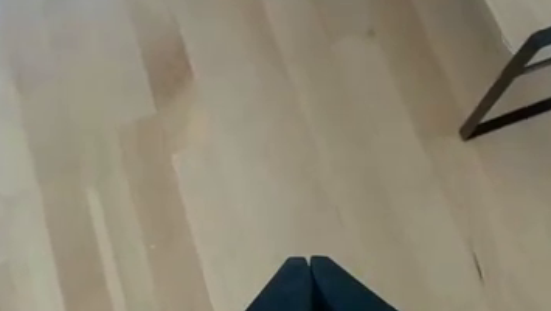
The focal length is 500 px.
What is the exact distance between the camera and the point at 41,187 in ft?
1.676

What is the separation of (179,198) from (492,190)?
29.6 centimetres

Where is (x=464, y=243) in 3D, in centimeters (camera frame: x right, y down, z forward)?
(17.0, 8.0, 45.4)

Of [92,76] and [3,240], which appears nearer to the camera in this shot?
[3,240]

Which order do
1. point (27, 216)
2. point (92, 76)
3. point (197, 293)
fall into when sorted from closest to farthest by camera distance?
point (197, 293), point (27, 216), point (92, 76)

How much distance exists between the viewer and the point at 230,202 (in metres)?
0.486

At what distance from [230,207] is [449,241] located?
0.205 meters

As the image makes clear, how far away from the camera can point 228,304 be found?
0.459 m

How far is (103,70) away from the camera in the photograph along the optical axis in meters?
0.542

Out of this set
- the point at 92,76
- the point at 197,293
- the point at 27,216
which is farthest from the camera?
the point at 92,76

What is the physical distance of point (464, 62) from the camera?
50.3 cm

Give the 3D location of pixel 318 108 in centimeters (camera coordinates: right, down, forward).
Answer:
(4.2, -4.6, 50.5)

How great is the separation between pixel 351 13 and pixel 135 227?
309mm

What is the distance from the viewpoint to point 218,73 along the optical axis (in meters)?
0.527

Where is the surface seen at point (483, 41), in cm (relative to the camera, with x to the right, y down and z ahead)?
(20.3, -11.1, 50.7)

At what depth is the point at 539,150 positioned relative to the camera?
0.472m

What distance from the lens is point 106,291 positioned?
1.553 feet

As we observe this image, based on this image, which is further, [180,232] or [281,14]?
[281,14]

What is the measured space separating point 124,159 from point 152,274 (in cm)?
12.2

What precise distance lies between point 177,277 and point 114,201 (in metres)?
0.103

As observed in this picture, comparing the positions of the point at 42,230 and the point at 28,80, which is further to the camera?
the point at 28,80

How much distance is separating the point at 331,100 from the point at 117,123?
8.74 inches

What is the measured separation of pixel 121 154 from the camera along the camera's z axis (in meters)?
0.512
